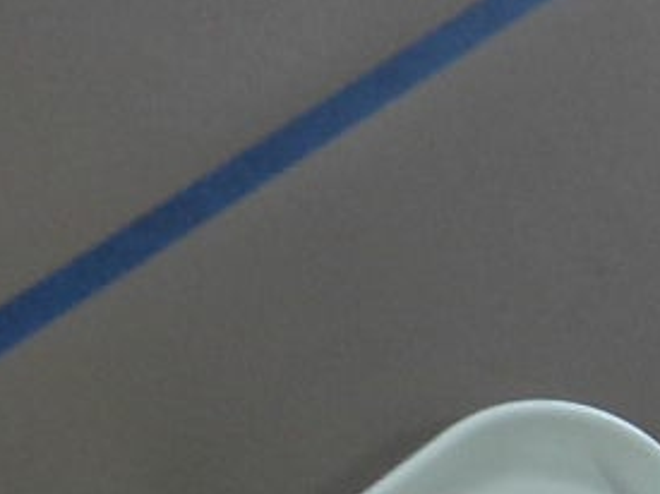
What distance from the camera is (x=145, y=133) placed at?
0.863ft

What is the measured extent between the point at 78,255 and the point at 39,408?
0.04 meters

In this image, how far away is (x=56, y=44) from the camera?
27.1 cm

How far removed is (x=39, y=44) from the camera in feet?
0.89

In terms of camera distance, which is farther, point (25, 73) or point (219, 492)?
point (25, 73)

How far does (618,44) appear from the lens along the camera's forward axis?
28.6 centimetres

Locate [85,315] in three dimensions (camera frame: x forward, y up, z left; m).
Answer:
(0.243, -0.015, 0.054)

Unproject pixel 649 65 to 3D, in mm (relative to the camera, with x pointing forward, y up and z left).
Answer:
(285, 44, -77)

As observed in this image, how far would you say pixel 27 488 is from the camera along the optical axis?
22.6 cm

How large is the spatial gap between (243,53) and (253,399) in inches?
3.43

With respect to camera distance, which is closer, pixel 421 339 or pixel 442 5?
pixel 421 339

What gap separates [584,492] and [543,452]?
0.039 ft

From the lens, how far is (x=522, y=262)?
0.26 meters

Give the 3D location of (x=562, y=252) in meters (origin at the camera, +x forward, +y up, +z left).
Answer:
(0.261, -0.002, -0.053)

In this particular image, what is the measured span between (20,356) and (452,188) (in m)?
0.11

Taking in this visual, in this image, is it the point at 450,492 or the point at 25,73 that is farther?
the point at 25,73

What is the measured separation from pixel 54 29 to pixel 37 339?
0.08m

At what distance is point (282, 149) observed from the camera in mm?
265

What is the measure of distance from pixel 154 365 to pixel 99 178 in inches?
1.87

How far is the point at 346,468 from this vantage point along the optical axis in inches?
9.24

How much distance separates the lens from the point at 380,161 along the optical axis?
0.27m
